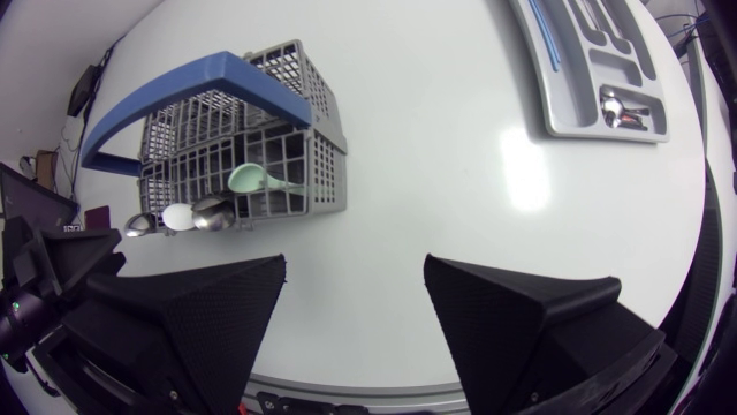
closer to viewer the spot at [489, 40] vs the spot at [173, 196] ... The spot at [173, 196]
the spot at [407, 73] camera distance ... 289 millimetres
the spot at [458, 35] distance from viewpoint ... 277 millimetres
